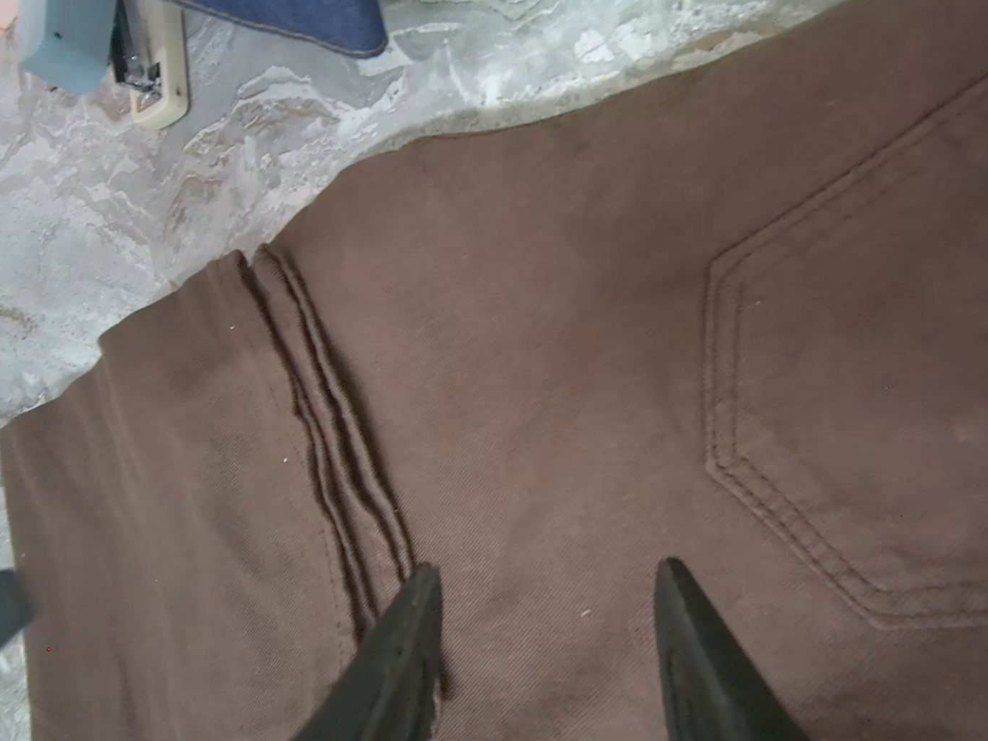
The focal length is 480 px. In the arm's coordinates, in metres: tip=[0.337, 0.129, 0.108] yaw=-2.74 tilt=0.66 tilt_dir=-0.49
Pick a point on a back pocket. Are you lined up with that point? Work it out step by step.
Back pocket: pixel (968, 338)
Spot straight below the gripper: (636, 479)
Error right in the picture ≈ 0.089 m
Error up in the picture ≈ 0.045 m
Picture right, in the arm's axes = (cos(yaw), sin(yaw)) = (cos(-2.74), sin(-2.74)) = (-0.920, -0.391)
Picture up, in the arm's axes = (-sin(yaw), cos(yaw)) = (0.391, -0.920)
Move = error right × picture right + error up × picture up = 0.089 × (-0.920, -0.391) + 0.045 × (0.391, -0.920) = (-0.064, -0.076) m
New position = tip + move = (0.337, 0.129) + (-0.064, -0.076) = (0.273, 0.053) m
Length of the move = √((-0.064)² + (-0.076)²) = 0.099 m
Lined up (within 0.02 m)? 0.099 ≥ 0.02, so no
